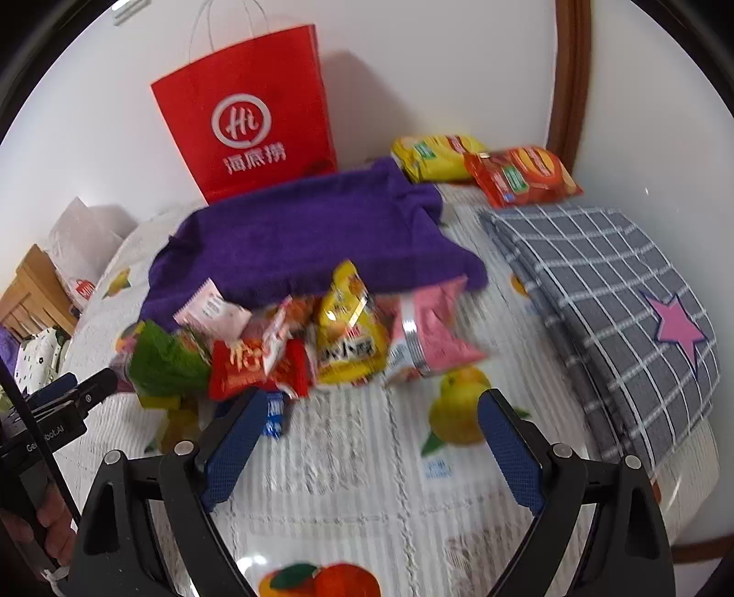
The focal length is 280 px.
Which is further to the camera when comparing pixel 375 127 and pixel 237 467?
pixel 375 127

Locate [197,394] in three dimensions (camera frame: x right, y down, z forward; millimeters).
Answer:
(-158, 73, 212)

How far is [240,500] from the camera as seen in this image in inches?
6.07

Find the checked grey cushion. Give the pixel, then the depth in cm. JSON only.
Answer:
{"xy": [610, 293], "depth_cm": 20.9}

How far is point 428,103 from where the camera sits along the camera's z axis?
0.401m

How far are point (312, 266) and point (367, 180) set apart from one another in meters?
0.199

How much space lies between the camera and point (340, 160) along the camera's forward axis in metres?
0.477

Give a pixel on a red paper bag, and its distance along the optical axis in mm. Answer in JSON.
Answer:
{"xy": [247, 118], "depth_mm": 283}

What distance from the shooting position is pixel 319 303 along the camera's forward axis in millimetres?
248

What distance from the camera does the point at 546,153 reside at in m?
0.340

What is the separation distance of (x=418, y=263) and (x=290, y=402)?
16.1 cm

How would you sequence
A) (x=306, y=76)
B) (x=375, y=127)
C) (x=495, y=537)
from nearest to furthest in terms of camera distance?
(x=495, y=537), (x=306, y=76), (x=375, y=127)

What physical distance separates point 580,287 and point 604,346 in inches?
2.63

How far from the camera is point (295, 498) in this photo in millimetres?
156

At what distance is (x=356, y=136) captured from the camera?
1.459ft

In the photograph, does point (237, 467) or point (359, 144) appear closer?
point (237, 467)

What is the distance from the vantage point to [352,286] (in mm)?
185

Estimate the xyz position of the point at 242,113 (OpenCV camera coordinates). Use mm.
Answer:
(-172, -264, 275)

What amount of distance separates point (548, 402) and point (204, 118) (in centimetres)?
50.1
